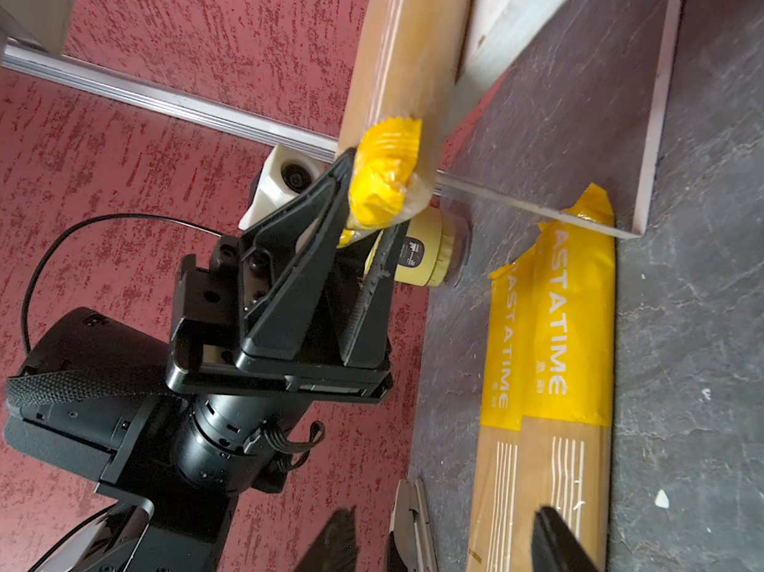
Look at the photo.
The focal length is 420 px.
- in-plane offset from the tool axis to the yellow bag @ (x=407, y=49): left by 0.4 in / up by 3.7 in
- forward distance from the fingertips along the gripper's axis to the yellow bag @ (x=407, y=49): 3.3 in
